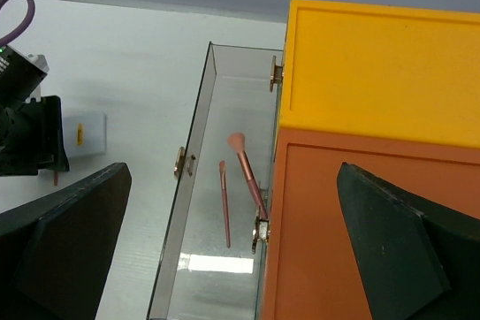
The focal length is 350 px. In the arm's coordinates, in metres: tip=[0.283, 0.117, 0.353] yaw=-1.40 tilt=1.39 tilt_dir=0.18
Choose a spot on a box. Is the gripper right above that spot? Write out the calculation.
Box: pixel (393, 61)
Spot straight below the gripper: (239, 275)
Gap right in the image ≈ 0.152 m
Gap up in the image ≈ 0.164 m
Image right, in the arm's axes = (cos(yaw), sin(yaw)) = (cos(-1.40), sin(-1.40)) = (0.170, -0.985)
Image up, in the arm's axes = (-sin(yaw), cos(yaw)) = (0.985, 0.170)
Move = gap right · image right + gap up · image up = 0.152 · (0.170, -0.985) + 0.164 · (0.985, 0.170) = (0.187, -0.122) m
Target = tip + move = (0.283, 0.117) + (0.187, -0.122) = (0.470, -0.005) m
Distance to move = √(0.187² + (-0.122)²) = 0.223 m
Lined up (within 0.02 m)? 0.223 ≥ 0.02, so no
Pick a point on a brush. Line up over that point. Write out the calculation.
Brush: pixel (249, 180)
Spot straight below the gripper: (239, 275)
Gap right in the image ≈ 0.015 m
Gap up in the image ≈ 0.097 m
Image right, in the arm's axes = (cos(yaw), sin(yaw)) = (cos(-1.40), sin(-1.40)) = (0.170, -0.985)
Image up, in the arm's axes = (-sin(yaw), cos(yaw)) = (0.985, 0.170)
Move = gap right · image right + gap up · image up = 0.015 · (0.170, -0.985) + 0.097 · (0.985, 0.170) = (0.098, 0.002) m
Target = tip + move = (0.283, 0.117) + (0.098, 0.002) = (0.381, 0.119) m
Distance to move = √(0.098² + 0.002²) = 0.098 m
Already lined up (within 0.02 m)? 0.098 ≥ 0.02, so no
